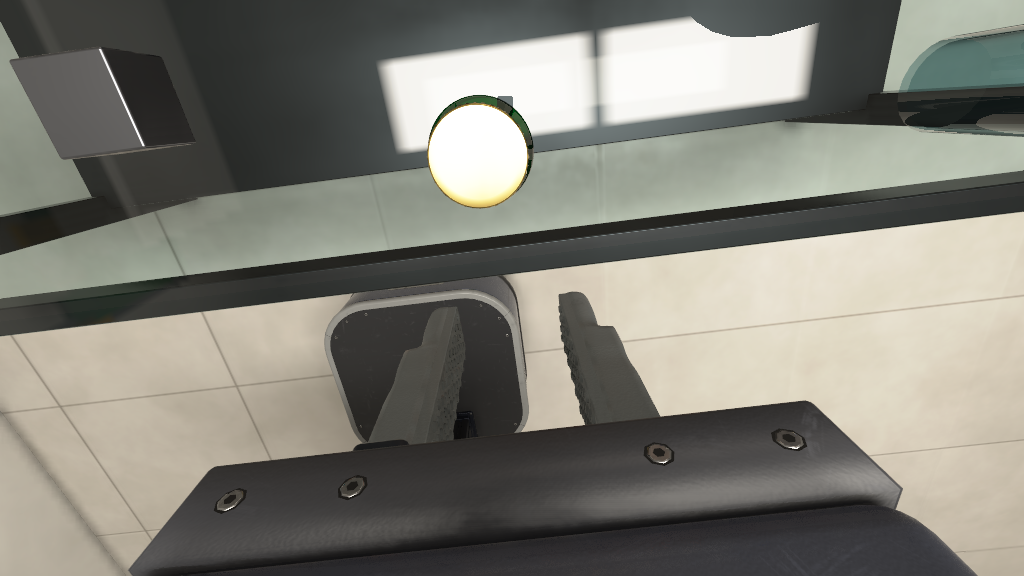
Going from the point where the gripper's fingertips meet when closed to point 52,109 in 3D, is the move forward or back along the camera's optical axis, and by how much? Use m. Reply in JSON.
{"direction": "forward", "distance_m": 0.100}

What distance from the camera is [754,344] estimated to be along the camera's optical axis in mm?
1308

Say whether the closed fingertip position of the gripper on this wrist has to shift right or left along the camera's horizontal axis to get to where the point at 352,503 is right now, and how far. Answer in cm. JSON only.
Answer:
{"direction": "left", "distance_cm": 2.5}

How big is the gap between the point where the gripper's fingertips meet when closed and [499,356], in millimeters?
868

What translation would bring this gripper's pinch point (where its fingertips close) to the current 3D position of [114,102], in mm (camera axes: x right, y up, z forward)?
(-252, 131, 99)

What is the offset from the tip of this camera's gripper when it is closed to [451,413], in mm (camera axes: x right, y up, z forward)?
(-18, -25, -38)

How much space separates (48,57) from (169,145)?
0.07m

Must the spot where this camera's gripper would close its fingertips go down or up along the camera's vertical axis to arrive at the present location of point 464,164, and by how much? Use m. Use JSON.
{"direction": "up", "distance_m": 0.086}

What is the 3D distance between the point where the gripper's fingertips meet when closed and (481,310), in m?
0.81

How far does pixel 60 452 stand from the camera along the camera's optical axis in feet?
4.71

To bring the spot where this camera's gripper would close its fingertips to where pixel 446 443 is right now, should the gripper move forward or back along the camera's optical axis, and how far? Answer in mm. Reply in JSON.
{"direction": "back", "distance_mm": 89}

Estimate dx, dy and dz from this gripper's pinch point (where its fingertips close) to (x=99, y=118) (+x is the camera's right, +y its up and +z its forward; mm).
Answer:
(-265, 123, 103)

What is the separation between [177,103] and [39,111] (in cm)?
7.2

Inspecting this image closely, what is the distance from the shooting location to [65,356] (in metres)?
1.29

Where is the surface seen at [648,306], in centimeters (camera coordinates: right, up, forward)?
(41.3, -5.6, 125.0)

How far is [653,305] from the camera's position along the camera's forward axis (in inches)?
49.17

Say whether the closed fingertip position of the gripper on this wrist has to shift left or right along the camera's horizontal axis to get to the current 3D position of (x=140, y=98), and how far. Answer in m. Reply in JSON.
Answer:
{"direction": "left", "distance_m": 0.246}

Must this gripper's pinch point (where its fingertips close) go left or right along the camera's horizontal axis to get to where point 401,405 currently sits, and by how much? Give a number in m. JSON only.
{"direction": "left", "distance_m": 0.028}

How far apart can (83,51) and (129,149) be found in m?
0.06

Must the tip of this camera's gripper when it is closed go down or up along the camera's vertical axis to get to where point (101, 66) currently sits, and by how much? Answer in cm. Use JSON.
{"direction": "up", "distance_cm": 15.0}
